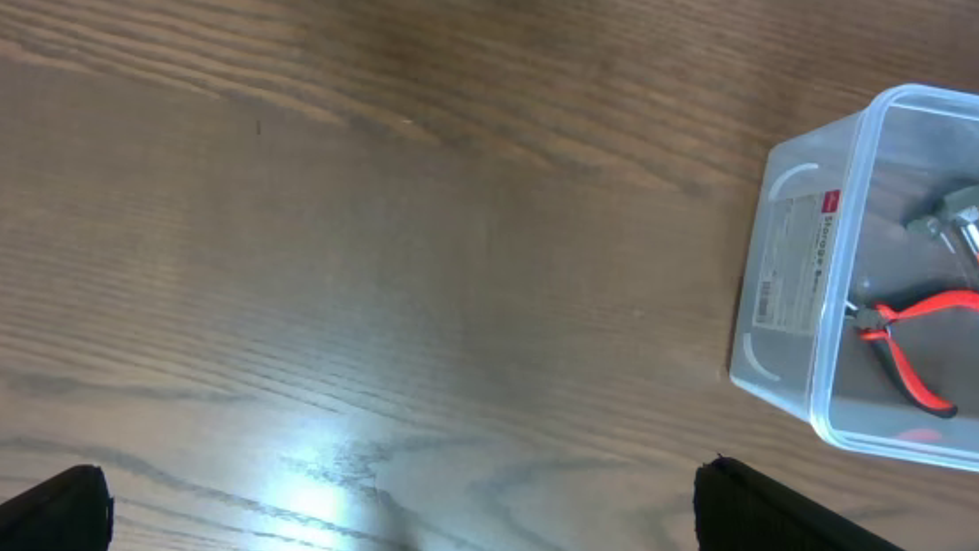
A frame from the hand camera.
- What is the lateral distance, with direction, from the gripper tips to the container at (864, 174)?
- Right 225 millimeters.
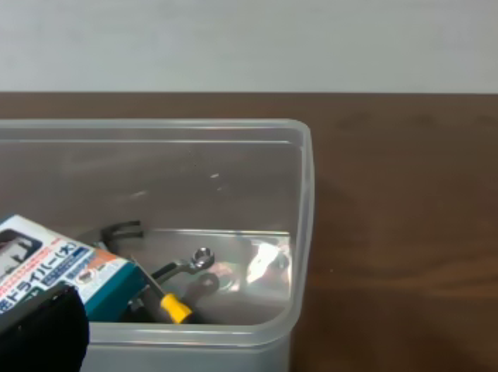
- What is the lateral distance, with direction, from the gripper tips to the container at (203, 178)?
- Left 71 millimeters.
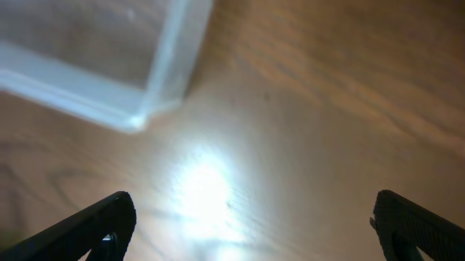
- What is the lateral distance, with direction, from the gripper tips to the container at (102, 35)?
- Left 172 millimeters.
